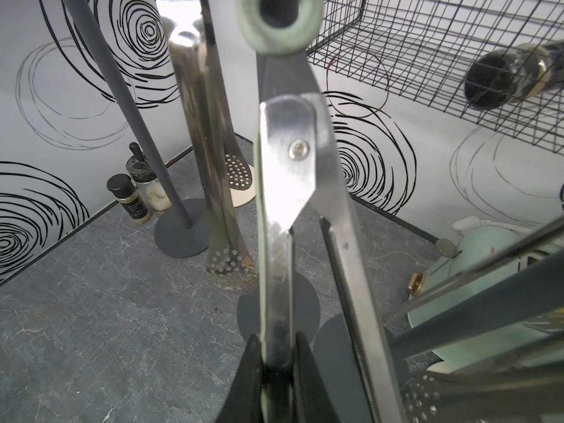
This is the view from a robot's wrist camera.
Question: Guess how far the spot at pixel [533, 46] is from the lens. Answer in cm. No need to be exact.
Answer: About 19 cm from the camera.

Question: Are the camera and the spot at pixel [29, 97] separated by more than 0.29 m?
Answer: yes

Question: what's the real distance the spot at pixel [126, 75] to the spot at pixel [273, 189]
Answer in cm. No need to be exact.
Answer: The distance is about 62 cm.

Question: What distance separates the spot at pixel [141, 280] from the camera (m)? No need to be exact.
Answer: Around 0.43 m.

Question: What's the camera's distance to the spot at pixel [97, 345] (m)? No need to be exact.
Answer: About 0.37 m.

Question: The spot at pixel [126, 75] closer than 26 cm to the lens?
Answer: no

